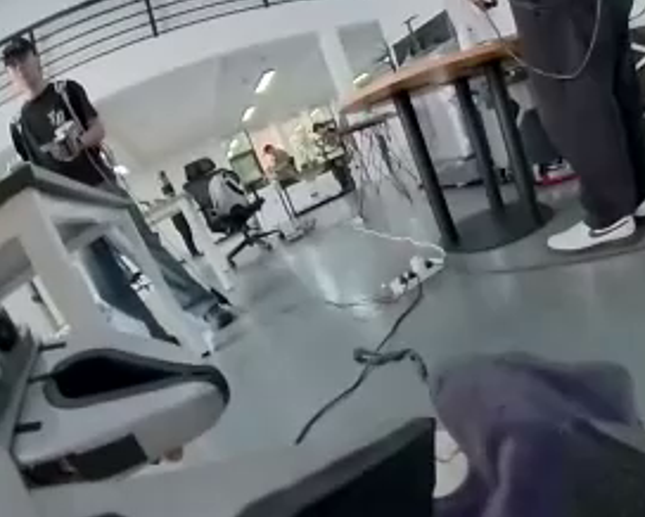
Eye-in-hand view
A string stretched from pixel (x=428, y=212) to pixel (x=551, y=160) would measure 0.88 m.
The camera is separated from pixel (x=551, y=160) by 1.68 m.
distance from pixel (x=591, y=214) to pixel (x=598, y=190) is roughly 0.10 m
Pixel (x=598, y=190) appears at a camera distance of 0.81 m.
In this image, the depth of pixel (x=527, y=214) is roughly 1.35 m.
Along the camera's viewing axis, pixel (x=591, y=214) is 0.88 m out.
